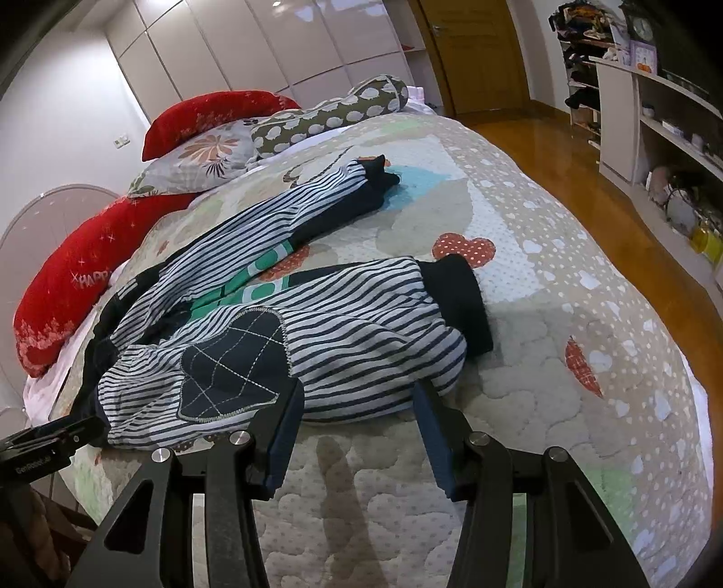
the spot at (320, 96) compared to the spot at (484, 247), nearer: The spot at (484, 247)
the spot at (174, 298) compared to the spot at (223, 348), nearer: The spot at (223, 348)
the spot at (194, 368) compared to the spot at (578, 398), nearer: The spot at (578, 398)
